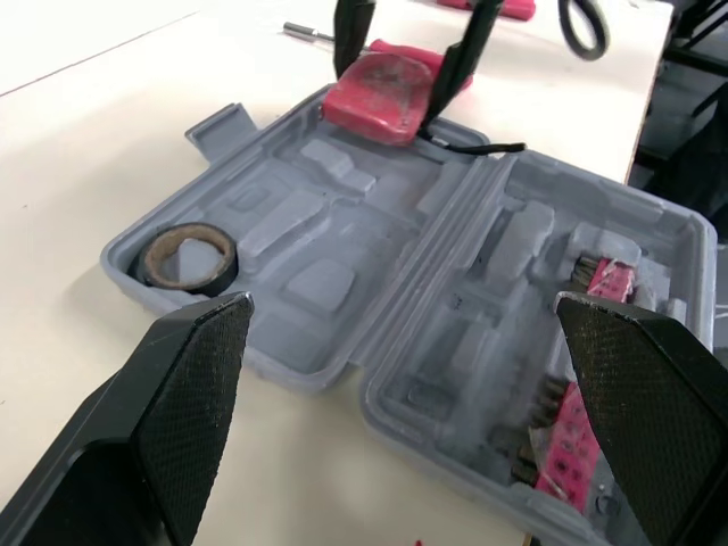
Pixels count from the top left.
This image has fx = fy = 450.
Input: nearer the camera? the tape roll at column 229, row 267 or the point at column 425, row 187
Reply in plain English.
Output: Of the tape roll at column 229, row 267 and the point at column 425, row 187, the lower depth value goes to the tape roll at column 229, row 267.
